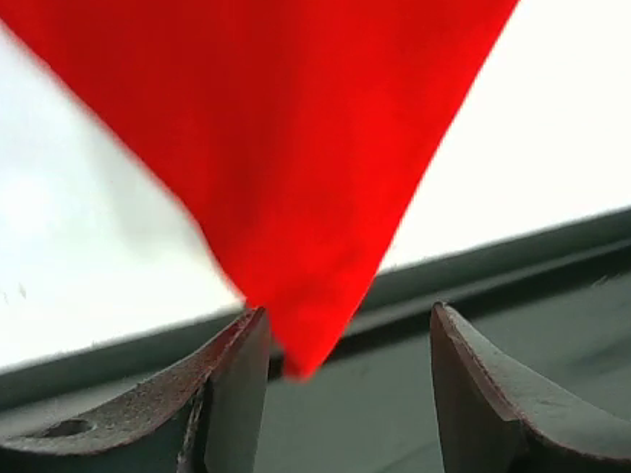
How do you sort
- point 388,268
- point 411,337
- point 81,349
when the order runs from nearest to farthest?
point 81,349
point 388,268
point 411,337

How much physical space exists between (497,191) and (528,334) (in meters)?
0.081

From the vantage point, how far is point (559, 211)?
216 millimetres

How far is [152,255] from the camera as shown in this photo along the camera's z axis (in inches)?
6.61

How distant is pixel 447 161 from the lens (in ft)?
0.613

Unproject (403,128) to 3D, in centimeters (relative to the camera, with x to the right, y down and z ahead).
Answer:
(2.6, -3.3, 17.0)

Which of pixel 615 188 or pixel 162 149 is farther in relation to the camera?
pixel 615 188

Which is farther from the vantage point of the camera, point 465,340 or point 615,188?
point 615,188

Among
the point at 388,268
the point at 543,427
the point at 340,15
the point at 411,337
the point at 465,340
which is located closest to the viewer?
the point at 543,427

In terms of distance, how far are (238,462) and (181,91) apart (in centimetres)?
9.0

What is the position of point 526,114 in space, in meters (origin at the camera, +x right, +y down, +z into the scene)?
(0.071, -0.041, 0.188)

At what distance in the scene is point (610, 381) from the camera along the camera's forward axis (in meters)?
0.287

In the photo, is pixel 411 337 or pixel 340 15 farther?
pixel 411 337

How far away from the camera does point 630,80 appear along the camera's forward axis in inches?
7.70

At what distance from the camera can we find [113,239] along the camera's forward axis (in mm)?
162

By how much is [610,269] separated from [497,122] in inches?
4.35

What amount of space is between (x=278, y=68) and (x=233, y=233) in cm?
4.9

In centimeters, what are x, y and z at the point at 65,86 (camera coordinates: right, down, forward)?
(-5.9, -3.6, 13.8)

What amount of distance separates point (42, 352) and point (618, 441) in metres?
0.159

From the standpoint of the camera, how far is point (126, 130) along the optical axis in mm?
148

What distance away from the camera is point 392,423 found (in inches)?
9.43

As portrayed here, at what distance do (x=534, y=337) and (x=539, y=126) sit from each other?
103mm

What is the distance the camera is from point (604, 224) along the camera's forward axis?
0.231 meters
